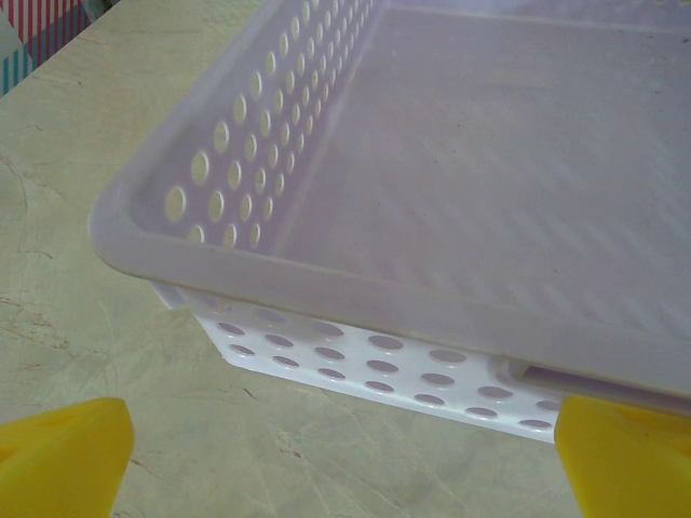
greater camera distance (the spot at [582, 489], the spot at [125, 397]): spot at [125, 397]
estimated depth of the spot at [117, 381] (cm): 15.3
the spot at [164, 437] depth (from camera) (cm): 14.1
